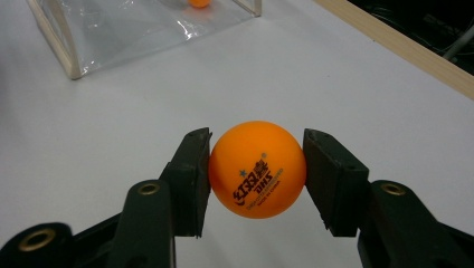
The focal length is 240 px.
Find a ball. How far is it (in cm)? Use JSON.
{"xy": [257, 162], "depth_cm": 8.1}
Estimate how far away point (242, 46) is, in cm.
29.4
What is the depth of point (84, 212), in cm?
17.3
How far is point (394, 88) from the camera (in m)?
0.27
